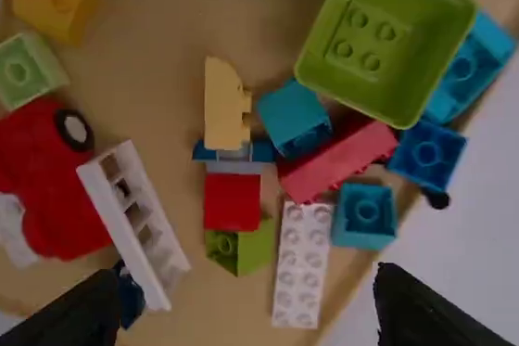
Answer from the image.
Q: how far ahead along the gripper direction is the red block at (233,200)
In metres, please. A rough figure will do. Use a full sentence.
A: Along the gripper's pointing direction, the red block at (233,200) lies ahead of the fingertips by 0.11 metres.
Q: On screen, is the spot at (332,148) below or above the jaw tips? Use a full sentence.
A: In the picture, the spot at (332,148) is above the jaw tips.
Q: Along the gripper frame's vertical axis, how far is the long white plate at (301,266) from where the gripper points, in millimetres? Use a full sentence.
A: The gripper's vertical error to the long white plate at (301,266), expressed in its own frame, is 101 millimetres down.
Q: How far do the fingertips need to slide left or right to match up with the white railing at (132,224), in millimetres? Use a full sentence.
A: The lateral move that lines the hand up with the white railing at (132,224) is 67 millimetres to the left.
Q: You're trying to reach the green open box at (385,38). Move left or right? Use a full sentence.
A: With respect to the fingers, the green open box at (385,38) is located on the right.
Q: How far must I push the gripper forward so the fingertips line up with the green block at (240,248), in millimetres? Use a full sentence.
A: Ignoring sideways offset, the green block at (240,248) is ahead of the fingertips along the gripper's pointing direction by 102 millimetres.
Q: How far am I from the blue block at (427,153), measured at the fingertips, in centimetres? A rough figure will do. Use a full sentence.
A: Measured at the fingertips, my distance to the blue block at (427,153) is 15 centimetres.
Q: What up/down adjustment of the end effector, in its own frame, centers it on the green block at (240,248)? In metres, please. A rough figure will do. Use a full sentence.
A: The gripper's vertical error to the green block at (240,248), expressed in its own frame, is 0.08 metres down.
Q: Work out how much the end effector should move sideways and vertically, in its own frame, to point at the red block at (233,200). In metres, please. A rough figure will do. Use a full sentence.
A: In the end effector's frame, pointing the fingers straight at the red block at (233,200) calls for a shift of 0.01 metres to the left and 0.05 metres down.
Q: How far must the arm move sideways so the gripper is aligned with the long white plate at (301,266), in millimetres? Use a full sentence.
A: The TCP must translate sideways to align with the long white plate at (301,266), by 36 millimetres to the right.
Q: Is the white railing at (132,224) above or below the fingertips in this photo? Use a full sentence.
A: The white railing at (132,224) appears above the fingertips in the photo.
